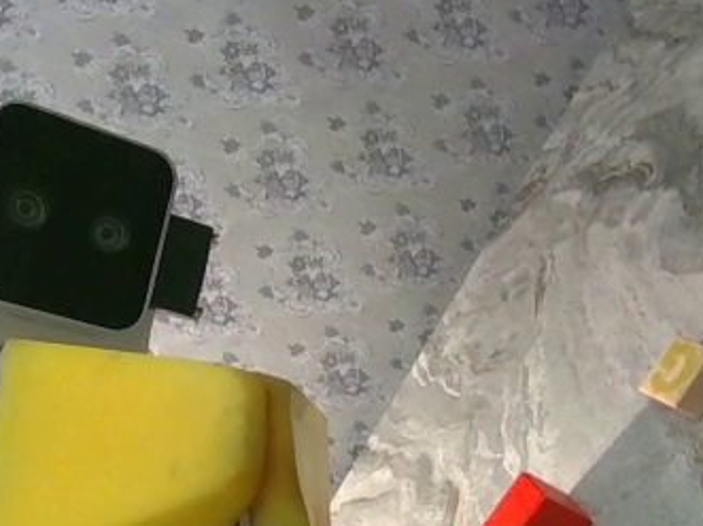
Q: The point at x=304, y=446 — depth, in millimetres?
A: approximately 99 mm
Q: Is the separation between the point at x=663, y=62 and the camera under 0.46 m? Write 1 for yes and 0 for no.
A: 0
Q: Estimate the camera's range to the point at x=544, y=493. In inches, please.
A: approximately 15.5 in
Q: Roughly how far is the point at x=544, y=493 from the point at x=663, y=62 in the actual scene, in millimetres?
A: approximately 319 mm
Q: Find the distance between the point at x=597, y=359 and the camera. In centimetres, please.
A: approximately 46.6 cm
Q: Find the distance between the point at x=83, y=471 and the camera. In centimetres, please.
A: approximately 9.0 cm
